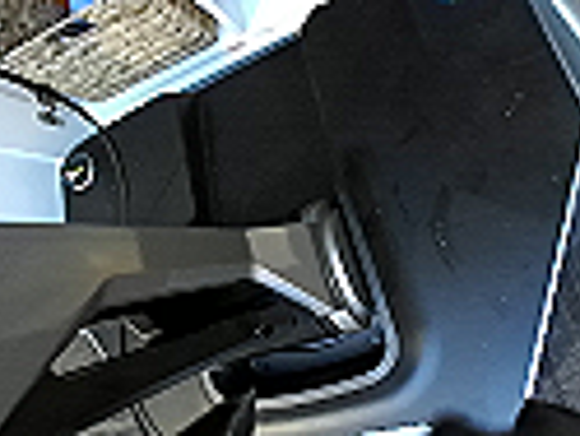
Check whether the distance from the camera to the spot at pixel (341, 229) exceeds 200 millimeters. yes
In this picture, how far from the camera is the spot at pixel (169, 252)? 20.0 centimeters
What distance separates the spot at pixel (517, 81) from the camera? 36.8 centimeters
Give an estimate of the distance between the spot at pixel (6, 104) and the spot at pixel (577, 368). 99.0 centimeters
